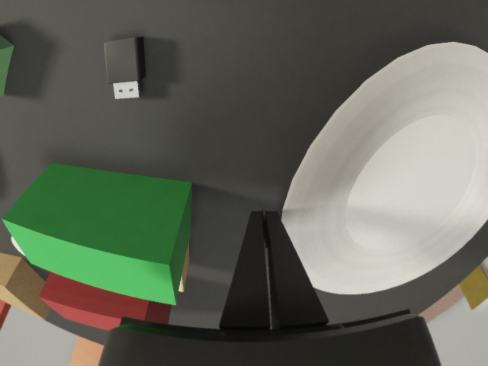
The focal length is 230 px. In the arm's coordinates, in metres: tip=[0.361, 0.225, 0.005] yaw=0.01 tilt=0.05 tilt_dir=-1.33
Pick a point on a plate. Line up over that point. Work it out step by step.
Plate: pixel (395, 174)
Going straight down, the gripper lands at: (260, 188)
Offset right in the picture ≈ 0.091 m
Offset up in the picture ≈ 0.014 m
Picture right, in the arm's axes = (cos(yaw), sin(yaw)) = (cos(0.01), sin(0.01)) = (1.000, 0.010)
Picture up, in the arm's axes = (-sin(yaw), cos(yaw)) = (-0.010, 1.000)
Move = offset right × picture right + offset up × picture up = 0.091 × (1.000, 0.010) + 0.014 × (-0.010, 1.000) = (0.091, 0.015) m
New position = tip + move = (0.361, 0.225) + (0.091, 0.015) = (0.452, 0.240) m
Length of the move = √(0.091² + 0.015²) = 0.092 m
Lined up before moving (within 0.02 m)? 0.092 ≥ 0.02, so no
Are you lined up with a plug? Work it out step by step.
Plug: pixel (125, 65)
Going straight down, the gripper lands at: (260, 188)
Offset right in the picture ≈ -0.065 m
Offset up in the picture ≈ 0.079 m
Picture right, in the arm's axes = (cos(yaw), sin(yaw)) = (cos(0.01), sin(0.01)) = (1.000, 0.010)
Picture up, in the arm's axes = (-sin(yaw), cos(yaw)) = (-0.010, 1.000)
Move = offset right × picture right + offset up × picture up = -0.065 × (1.000, 0.010) + 0.079 × (-0.010, 1.000) = (-0.066, 0.078) m
New position = tip + move = (0.361, 0.225) + (-0.066, 0.078) = (0.295, 0.303) m
Length of the move = √((-0.066)² + 0.078²) = 0.102 m
Lined up (within 0.02 m)? 0.102 ≥ 0.02, so no
